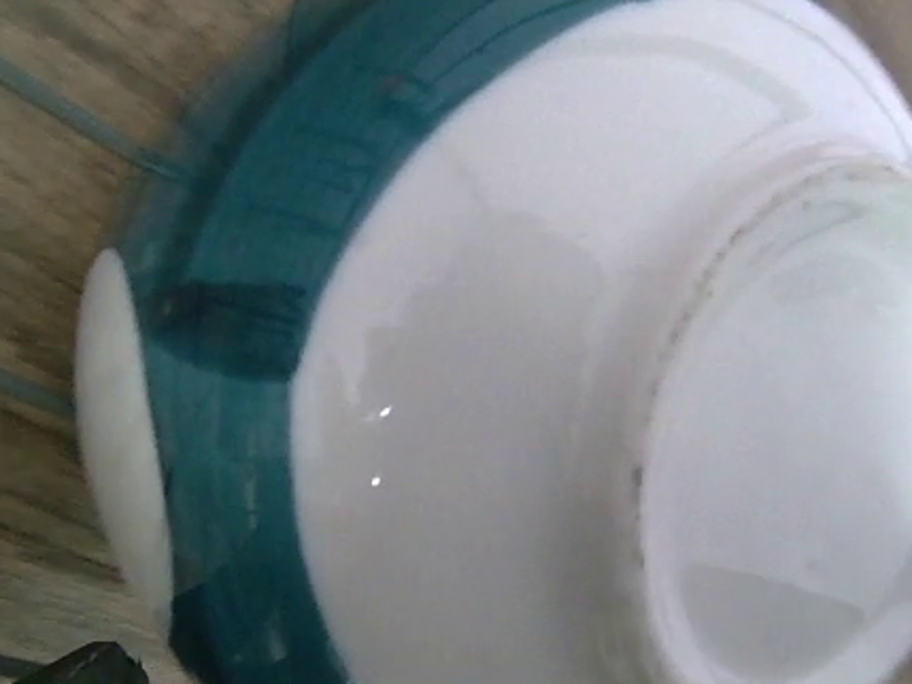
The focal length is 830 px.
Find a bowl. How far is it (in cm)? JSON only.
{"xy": [536, 338], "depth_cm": 6.8}
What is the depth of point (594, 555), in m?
0.069
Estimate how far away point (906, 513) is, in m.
0.090
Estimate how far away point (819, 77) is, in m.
0.081
